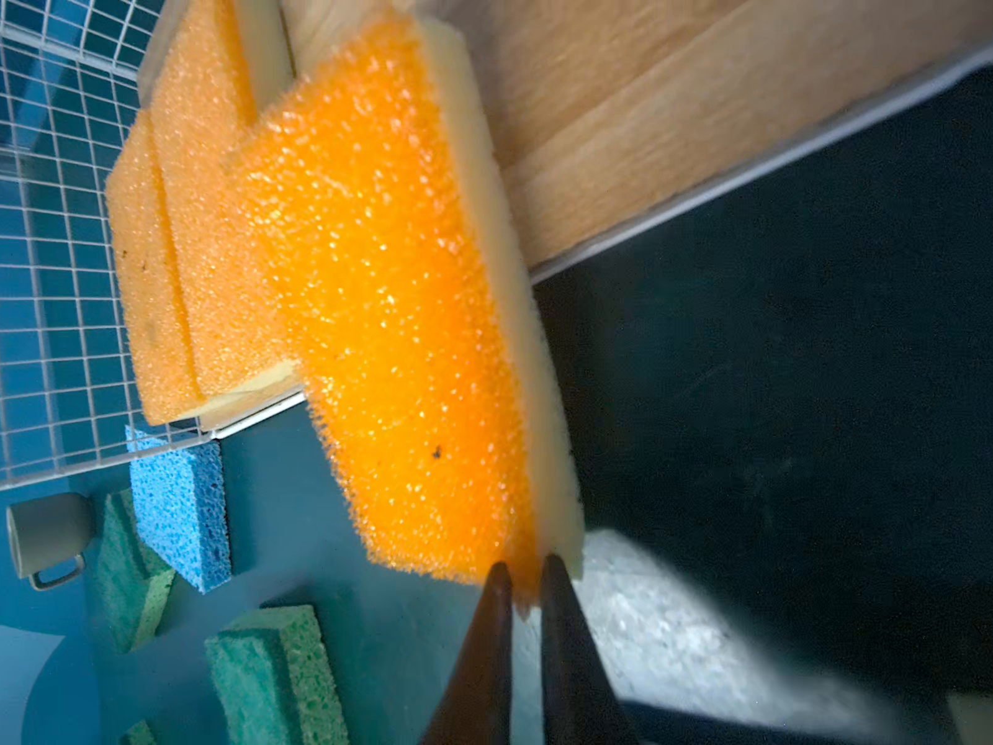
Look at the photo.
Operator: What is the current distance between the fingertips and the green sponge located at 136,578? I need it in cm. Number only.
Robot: 33.5
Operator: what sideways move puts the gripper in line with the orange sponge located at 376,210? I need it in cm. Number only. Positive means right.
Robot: -2.9
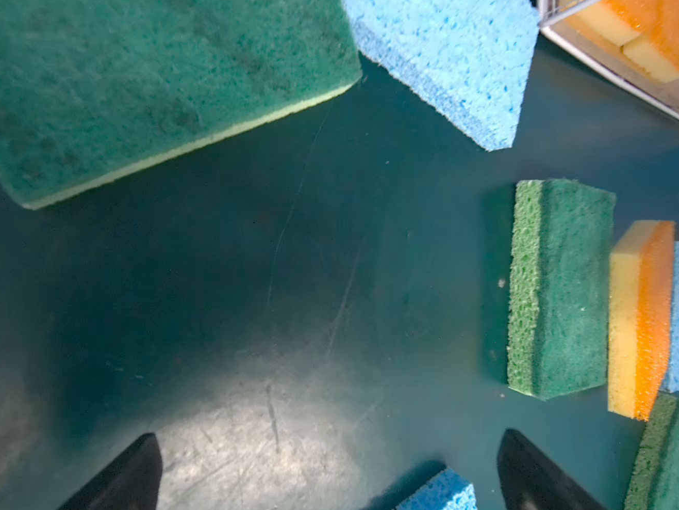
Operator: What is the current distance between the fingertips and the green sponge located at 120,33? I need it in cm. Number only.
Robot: 11.4
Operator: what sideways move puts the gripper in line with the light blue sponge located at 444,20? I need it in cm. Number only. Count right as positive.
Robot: 5.0
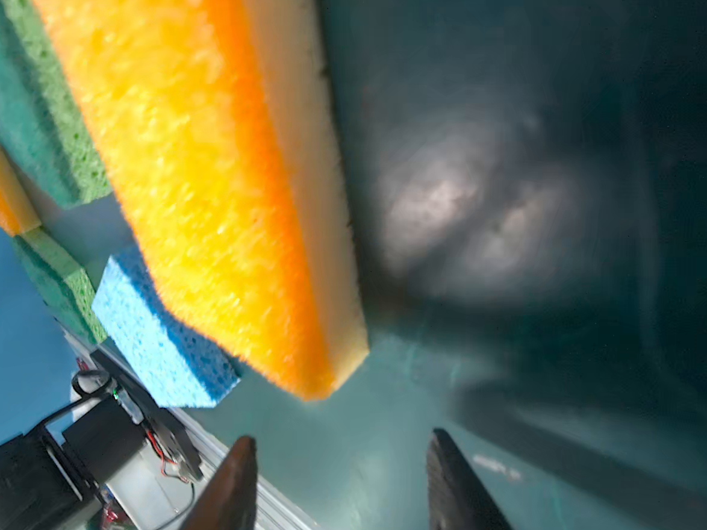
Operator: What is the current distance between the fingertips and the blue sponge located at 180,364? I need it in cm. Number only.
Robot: 10.8
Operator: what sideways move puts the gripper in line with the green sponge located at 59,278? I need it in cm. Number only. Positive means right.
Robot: -20.0
